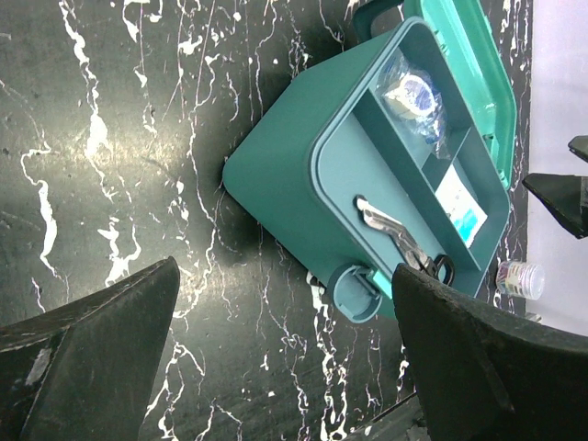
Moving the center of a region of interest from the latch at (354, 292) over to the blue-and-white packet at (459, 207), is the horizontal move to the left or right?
right
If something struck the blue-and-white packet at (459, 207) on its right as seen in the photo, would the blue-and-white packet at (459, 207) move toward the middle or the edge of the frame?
the middle
